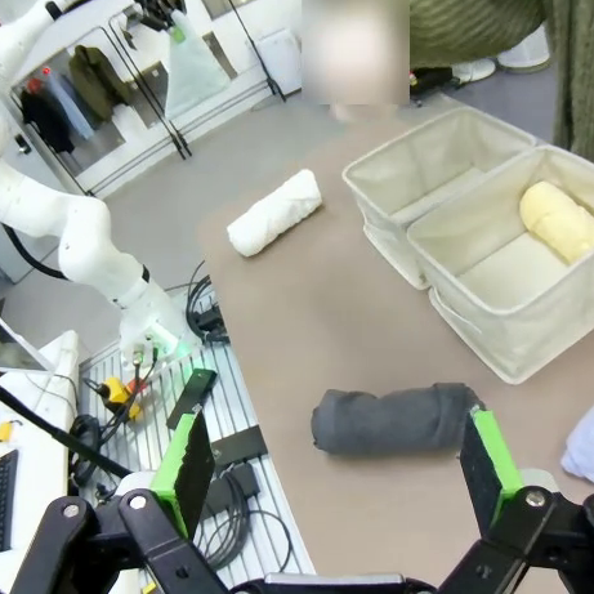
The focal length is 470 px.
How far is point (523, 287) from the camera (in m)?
0.66
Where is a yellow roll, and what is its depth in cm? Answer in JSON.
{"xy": [553, 217], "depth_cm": 62.6}
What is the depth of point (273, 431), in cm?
66.3
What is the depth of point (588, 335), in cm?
56.4
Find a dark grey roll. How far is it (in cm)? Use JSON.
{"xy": [412, 420], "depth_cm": 51.1}
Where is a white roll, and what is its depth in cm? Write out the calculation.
Location: (295, 200)
Opposite edges: (234, 245), (316, 183)
Span in pixels = sqrt((316 - 234)**2 + (245 - 183)**2) = 103 px
Physical span ~ 21.3 cm
Depth = focal length * physical span / span in pixels = 470 * 21.3 / 103 = 97.2 cm
